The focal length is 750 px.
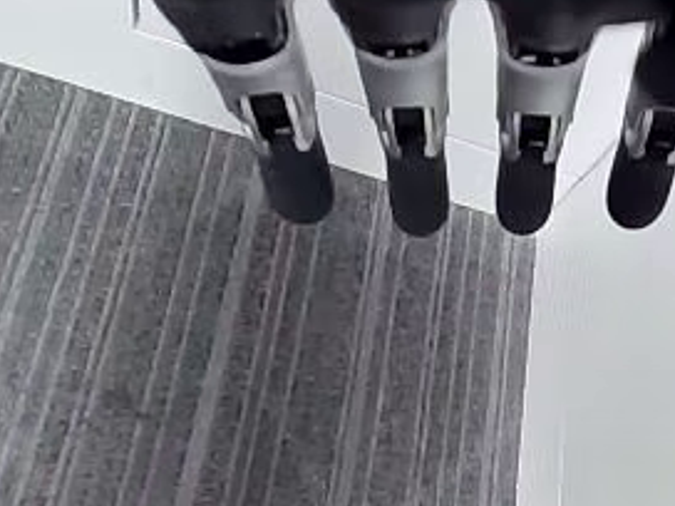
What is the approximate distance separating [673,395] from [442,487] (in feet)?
0.855

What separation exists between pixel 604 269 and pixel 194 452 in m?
0.354

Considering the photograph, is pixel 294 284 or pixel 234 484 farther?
pixel 294 284

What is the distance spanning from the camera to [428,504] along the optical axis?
630 mm

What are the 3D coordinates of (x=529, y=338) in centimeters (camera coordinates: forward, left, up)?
(71.2, -18.3, -8.2)

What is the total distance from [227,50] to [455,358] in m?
0.594

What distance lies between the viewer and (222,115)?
71.6cm

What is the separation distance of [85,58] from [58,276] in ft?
0.583

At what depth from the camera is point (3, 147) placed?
693 millimetres

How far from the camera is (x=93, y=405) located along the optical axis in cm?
62.2

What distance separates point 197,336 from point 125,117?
204mm

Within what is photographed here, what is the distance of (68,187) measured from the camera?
2.262 ft

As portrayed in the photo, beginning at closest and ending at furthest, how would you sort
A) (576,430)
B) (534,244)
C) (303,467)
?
(576,430) < (303,467) < (534,244)

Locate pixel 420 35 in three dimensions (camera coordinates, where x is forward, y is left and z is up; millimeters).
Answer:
(133, -14, 37)

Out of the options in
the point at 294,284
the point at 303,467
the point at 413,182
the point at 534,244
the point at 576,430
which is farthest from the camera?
the point at 534,244

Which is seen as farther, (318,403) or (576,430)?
(318,403)

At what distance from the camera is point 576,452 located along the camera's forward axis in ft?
1.811

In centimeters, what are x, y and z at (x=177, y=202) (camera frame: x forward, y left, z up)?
(70.2, 13.0, 4.2)

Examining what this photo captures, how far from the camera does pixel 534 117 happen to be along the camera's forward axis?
15.9 cm

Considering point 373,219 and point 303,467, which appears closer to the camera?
point 303,467

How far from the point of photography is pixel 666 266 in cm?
49.1

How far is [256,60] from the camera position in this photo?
123mm

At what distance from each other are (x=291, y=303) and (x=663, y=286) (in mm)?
326
